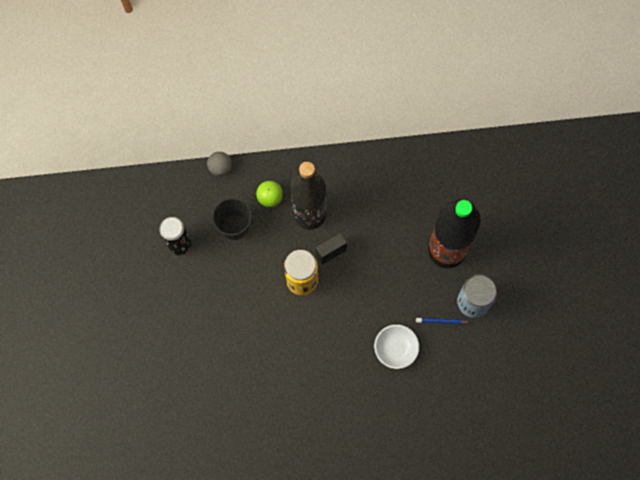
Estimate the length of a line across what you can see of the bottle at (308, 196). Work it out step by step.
Real size ~ 7.2 cm
Edge pixels: (291, 196), (325, 196)
Size in pixels = 325 - 291 = 34 px
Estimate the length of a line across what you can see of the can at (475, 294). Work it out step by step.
Real size ~ 7.0 cm
Edge pixels: (463, 286), (491, 305)
Size in pixels = sqrt((491 - 463)**2 + (305 - 286)**2) = 34 px
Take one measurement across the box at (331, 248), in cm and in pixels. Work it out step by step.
Real size ~ 7.4 cm
Edge pixels: (317, 257), (345, 240)
Size in pixels = sqrt((345 - 317)**2 + (257 - 240)**2) = 33 px
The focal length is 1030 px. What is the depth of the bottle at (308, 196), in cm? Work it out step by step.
Depth = focal length * real size / size in pixels = 1030 * 7.2 / 34 = 218.1 cm
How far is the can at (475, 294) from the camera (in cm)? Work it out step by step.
Depth = focal length * real size / size in pixels = 1030 * 7.0 / 34 = 212.1 cm
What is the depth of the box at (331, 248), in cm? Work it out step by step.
Depth = focal length * real size / size in pixels = 1030 * 7.4 / 33 = 231.0 cm
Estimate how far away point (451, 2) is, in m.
3.46
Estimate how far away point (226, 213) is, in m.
2.35
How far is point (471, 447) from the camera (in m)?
2.22
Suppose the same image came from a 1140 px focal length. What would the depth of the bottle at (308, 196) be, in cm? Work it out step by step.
Depth = focal length * real size / size in pixels = 1140 * 7.2 / 34 = 241.4 cm
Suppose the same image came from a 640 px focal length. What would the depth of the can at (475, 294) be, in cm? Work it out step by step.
Depth = focal length * real size / size in pixels = 640 * 7.0 / 34 = 131.8 cm
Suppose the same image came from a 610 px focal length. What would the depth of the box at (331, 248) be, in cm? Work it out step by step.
Depth = focal length * real size / size in pixels = 610 * 7.4 / 33 = 136.8 cm
